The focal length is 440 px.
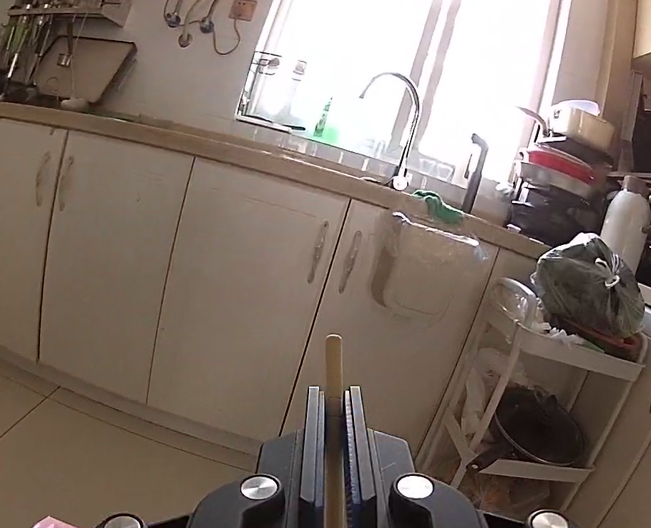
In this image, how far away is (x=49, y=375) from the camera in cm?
107.7

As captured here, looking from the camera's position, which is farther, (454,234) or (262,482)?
(454,234)

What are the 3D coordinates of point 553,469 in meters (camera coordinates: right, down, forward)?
(0.509, 0.449, 0.804)

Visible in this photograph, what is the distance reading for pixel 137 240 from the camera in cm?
99.5

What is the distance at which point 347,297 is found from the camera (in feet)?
3.307

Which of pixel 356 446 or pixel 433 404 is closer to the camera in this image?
pixel 356 446

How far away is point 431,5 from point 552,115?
63.2 centimetres

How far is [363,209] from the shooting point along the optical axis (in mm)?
975

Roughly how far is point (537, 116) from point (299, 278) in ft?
3.325

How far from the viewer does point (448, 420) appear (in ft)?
3.210

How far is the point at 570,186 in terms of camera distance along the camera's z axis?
1.142 m

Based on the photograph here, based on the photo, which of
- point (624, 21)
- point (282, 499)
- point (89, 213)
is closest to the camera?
point (282, 499)

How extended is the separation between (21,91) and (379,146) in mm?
1349

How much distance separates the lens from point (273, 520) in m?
0.072

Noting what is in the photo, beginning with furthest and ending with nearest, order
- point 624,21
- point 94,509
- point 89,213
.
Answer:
point 624,21 > point 89,213 > point 94,509

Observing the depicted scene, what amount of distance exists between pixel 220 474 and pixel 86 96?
1.305m

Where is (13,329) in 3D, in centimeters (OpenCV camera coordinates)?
(-92.0, 18.0, 104.6)

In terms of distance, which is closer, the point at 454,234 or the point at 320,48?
the point at 454,234

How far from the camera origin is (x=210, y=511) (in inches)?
2.73

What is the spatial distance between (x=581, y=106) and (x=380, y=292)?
3.261 feet

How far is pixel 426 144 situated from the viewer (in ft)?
5.079

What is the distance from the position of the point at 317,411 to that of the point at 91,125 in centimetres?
108.8

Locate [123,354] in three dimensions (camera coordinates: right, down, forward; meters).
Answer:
(-0.532, 0.233, 1.052)
